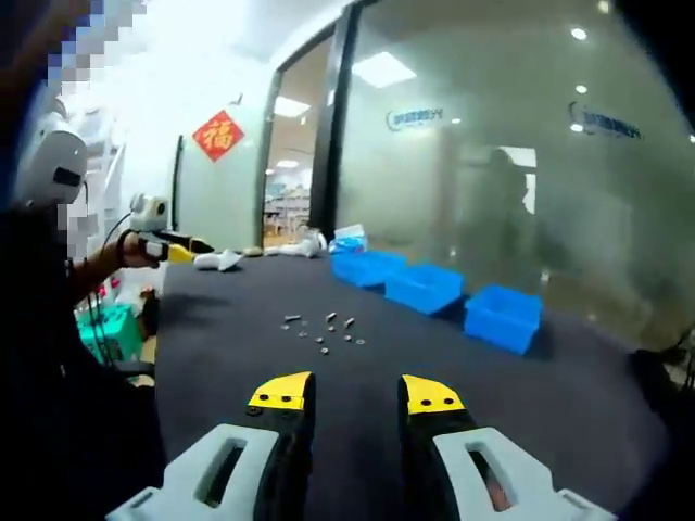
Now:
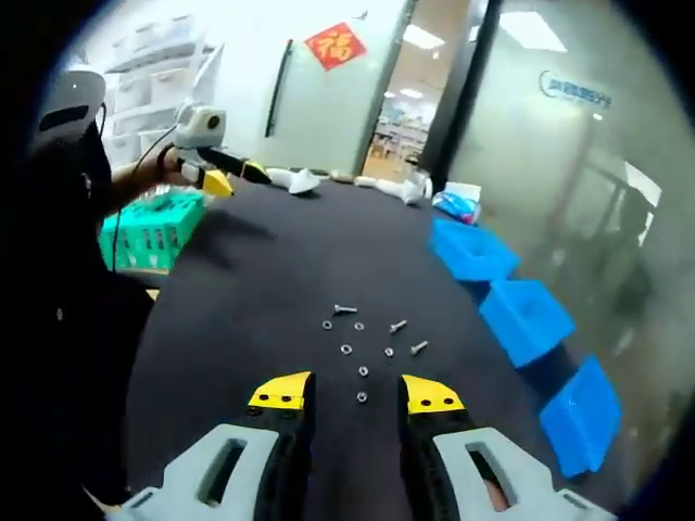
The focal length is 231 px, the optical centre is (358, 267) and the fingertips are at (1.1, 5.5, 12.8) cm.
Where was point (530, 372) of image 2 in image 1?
[444, 315]
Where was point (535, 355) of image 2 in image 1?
[443, 304]
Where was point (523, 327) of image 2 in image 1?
[423, 288]
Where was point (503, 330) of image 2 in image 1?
[406, 298]
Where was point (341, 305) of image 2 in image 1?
[289, 315]
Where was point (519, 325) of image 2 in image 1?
[419, 288]
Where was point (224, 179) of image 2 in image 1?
[184, 250]
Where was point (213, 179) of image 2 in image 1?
[176, 251]
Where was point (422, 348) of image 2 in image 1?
[351, 322]
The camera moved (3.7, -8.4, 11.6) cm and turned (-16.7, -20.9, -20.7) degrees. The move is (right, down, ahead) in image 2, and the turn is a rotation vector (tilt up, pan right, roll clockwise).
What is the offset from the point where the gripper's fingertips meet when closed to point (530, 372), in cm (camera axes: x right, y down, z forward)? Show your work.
Match in image 1: (444, 315)
Lens distortion: too large to triangulate
Depth by eye ≈ 21.9 cm
Right of the camera ≈ 23.0 cm
Down from the camera ≈ 14.1 cm
From the fingertips = (right, down, depth) − fingertips = (23.0, 14.1, 21.9) − (1.1, 5.5, 12.8) = (21.9, 8.6, 9.1) cm
Between the fingers? no
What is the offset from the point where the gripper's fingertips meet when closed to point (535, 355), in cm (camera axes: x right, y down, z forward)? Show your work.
Match in image 1: (443, 304)
Lens distortion: too large to triangulate
Depth by eye ≈ 20.5 cm
Right of the camera ≈ 21.9 cm
Down from the camera ≈ 10.8 cm
From the fingertips = (right, down, depth) − fingertips = (21.9, 10.8, 20.5) − (1.1, 5.5, 12.8) = (20.8, 5.3, 7.7) cm
Between the fingers? no
